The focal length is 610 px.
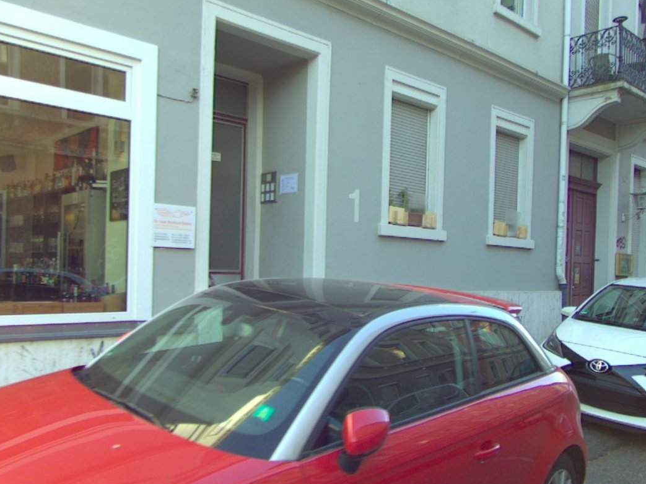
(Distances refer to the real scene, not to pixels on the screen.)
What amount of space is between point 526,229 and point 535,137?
5.01 ft

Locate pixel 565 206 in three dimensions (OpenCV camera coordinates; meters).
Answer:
(4.28, -0.59, 11.60)

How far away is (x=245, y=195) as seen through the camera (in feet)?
26.4

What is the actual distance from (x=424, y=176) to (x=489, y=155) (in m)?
1.54

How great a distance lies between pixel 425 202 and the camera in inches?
352

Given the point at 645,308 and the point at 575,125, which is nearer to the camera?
the point at 645,308

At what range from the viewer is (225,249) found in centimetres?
787

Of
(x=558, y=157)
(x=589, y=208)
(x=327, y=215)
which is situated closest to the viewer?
(x=327, y=215)

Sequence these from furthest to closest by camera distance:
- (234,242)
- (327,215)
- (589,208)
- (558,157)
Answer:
1. (589,208)
2. (558,157)
3. (234,242)
4. (327,215)

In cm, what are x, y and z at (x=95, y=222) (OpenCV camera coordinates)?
(-236, -20, 615)

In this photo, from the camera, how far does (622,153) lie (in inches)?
536

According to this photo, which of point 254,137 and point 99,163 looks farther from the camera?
point 254,137

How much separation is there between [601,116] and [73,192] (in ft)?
33.5

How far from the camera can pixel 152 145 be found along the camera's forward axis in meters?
5.69

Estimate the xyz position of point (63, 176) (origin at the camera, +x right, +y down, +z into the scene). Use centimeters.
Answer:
(-335, -81, 764)

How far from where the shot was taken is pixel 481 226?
9.83 m

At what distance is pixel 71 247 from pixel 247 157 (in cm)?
257

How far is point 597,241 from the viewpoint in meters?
13.6

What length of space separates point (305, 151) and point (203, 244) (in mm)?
1968

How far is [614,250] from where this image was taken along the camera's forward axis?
530 inches

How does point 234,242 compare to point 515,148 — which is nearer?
point 234,242

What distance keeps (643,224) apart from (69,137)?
41.8 ft

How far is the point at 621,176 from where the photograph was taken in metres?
13.7
